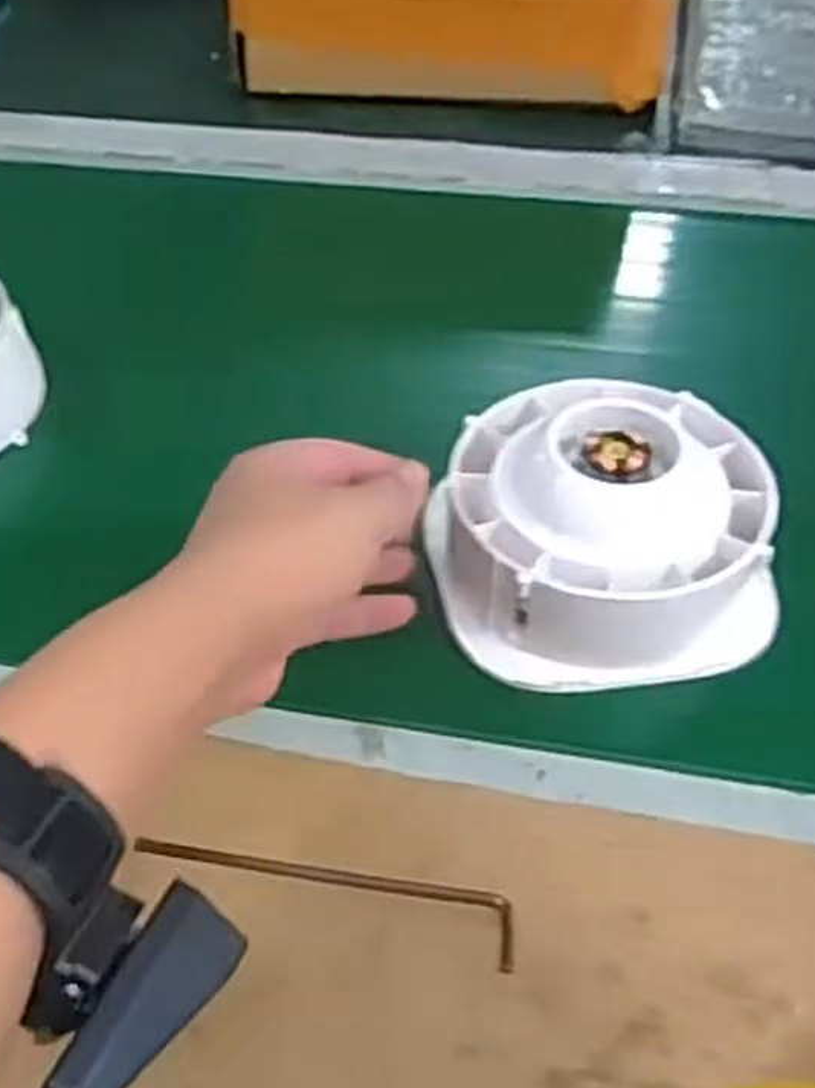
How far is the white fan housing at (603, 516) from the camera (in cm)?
49.3
